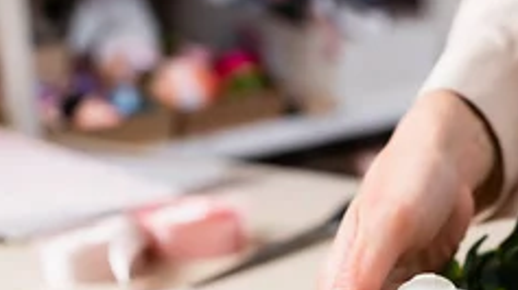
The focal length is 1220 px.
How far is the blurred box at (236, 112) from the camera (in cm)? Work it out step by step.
Opposite edges: (174, 124), (284, 98)
Physical size ≈ 13.9 cm
Size in the image = √((284 − 174)² + (124 − 98)²) = 113 px
Distance = focal length × physical size / size in the image = 1220 × 13.9 / 113 = 150.1 cm
